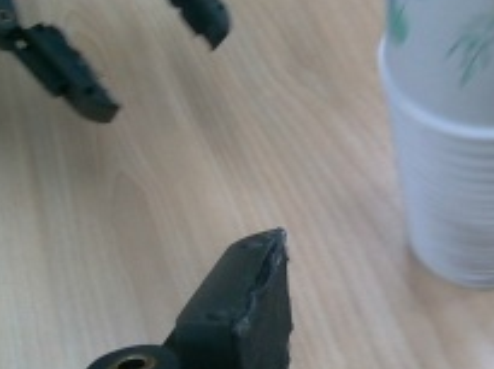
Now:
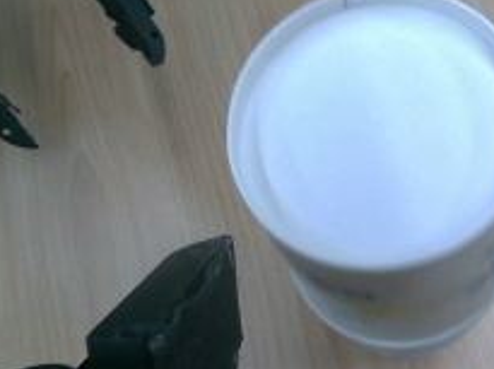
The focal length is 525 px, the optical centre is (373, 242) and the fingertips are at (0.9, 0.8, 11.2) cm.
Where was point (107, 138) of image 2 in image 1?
[146, 154]
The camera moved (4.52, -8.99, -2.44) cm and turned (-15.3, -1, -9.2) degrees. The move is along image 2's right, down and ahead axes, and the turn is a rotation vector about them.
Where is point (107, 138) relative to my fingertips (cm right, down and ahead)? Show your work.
Same point in image 1: (146, 154)
Lens distortion: small
Without the rotation = (146, 154) rotated by (15.3, 1, 9.2) degrees = (166, -38)
Parallax in y = -38 − 138 = -176 px
Pixels from centre = -38 − 242 = -280 px
Depth = (focal length × move down − pixels from centre × move ahead) ÷ parallax = (525 × (-8.99) − (-280) × (-2.44)) ÷ (-176) = (-4719.75 − 683.2) ÷ (-176) = -5402.95 ÷ (-176) = 30.7 cm
Right of the camera = (x − centre x) × depth ÷ focal length = (107 − 373) × 30.7 ÷ 525 = -15.6 cm
Down from the camera = (y − centre y) × depth ÷ focal length = (138 − 242) × 30.7 ÷ 525 = -6.1 cm
Offset = (right, down, depth) − fingertips = (-15.6, -6.1, 30.7) − (0.9, 0.8, 11.2) = (-16.5, -6.9, 19.5) cm
If I closed now, would that point be between the fingertips? no
